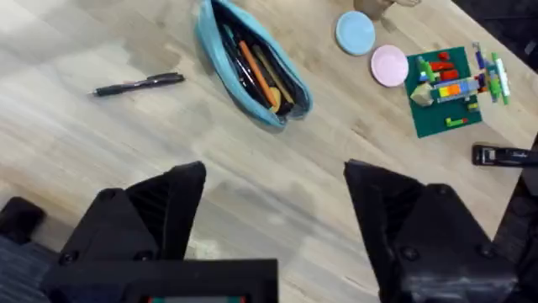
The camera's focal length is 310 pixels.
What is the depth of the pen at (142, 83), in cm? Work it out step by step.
Actual span ≈ 13.2 cm
Edges: (93, 92), (182, 76)
Apparent span = √((182 − 93)² + (92 − 76)²) = 90 px
Depth = focal length × actual span ÷ apparent span = 310 × 13.2 ÷ 90 = 45.5 cm
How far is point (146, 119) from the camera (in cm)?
48.0
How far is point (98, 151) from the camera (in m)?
0.460
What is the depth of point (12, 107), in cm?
43.6
